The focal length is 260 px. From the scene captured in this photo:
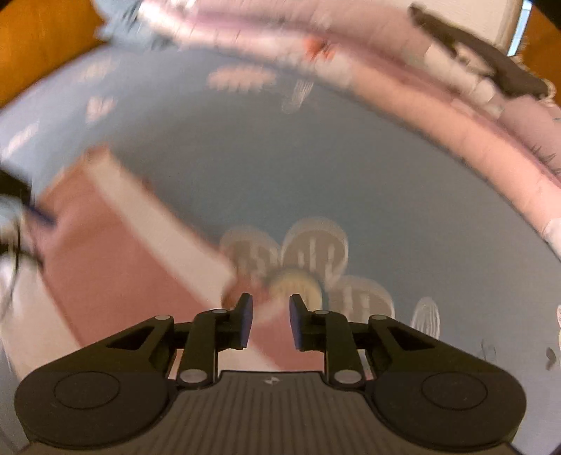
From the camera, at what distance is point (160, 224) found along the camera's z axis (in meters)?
0.248

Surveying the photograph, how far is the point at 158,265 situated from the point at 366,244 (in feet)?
0.688

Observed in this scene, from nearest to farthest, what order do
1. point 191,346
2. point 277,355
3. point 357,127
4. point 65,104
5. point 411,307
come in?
point 191,346 < point 277,355 < point 411,307 < point 357,127 < point 65,104

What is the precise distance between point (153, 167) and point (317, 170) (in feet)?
0.700

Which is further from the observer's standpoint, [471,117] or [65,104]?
[65,104]

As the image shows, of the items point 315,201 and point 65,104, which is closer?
point 315,201

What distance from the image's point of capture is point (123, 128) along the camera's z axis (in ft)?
1.200

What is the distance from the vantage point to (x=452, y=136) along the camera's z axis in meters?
0.349

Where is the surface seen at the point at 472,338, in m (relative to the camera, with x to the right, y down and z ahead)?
(0.224, 0.107, 0.208)

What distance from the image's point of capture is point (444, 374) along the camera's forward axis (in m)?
0.049

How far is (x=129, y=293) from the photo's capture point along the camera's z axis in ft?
0.680

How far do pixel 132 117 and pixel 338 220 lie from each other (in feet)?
1.278

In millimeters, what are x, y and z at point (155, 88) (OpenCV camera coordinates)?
(-236, -320, 444)

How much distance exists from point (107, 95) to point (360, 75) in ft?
1.773

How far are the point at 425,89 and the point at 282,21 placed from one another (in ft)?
1.083

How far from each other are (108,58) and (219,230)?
88.3 cm

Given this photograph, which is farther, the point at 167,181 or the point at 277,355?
the point at 167,181

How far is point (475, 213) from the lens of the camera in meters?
0.303

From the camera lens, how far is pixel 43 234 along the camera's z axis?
22.9cm

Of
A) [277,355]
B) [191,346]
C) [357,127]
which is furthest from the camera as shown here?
[357,127]

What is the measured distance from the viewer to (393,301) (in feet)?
0.763

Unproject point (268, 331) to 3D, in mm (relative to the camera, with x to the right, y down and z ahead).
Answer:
(-1, 73, 204)

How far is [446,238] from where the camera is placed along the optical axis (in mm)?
275
